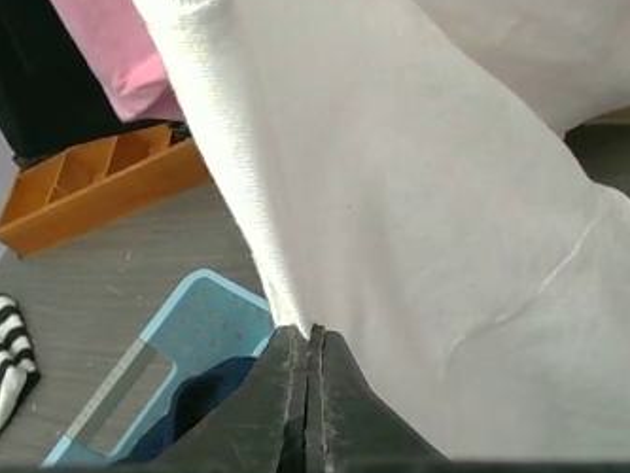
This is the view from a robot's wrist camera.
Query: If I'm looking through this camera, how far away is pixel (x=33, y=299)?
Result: 0.785 m
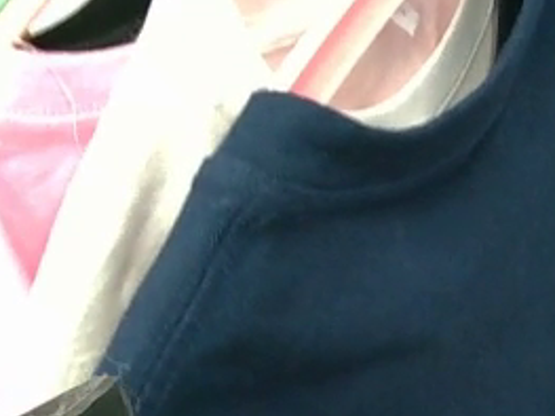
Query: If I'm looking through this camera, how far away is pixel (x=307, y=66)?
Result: 0.221 m
